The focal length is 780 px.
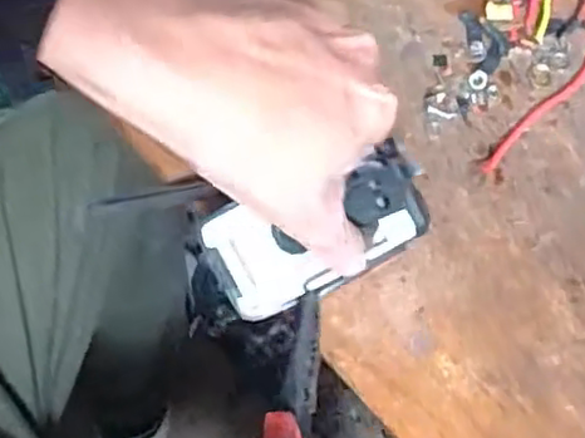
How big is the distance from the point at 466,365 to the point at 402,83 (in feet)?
0.504

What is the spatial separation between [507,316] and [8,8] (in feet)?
2.944

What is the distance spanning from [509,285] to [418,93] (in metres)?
0.114

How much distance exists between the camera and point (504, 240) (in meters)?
0.387

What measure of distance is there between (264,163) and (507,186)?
15.6 cm

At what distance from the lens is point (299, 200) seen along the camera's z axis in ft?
1.012

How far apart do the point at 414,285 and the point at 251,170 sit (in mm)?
123

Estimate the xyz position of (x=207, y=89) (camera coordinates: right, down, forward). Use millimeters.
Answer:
(-29, -45, 282)

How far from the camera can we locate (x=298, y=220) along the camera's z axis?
313 mm

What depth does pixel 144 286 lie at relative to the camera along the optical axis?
71.3 centimetres

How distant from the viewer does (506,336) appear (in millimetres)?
369

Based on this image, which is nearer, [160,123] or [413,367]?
[160,123]

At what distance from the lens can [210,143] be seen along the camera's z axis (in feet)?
0.949

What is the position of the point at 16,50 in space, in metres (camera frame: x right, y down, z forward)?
(-0.370, -0.226, 1.108)

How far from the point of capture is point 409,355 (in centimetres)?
36.9

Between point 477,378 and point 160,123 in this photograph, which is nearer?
point 160,123

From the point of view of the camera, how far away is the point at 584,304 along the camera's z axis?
0.373 meters

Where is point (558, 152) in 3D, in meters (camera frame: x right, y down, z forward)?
(0.139, -0.035, 0.404)

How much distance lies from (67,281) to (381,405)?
28.5 cm

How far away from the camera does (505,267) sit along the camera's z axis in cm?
38.1
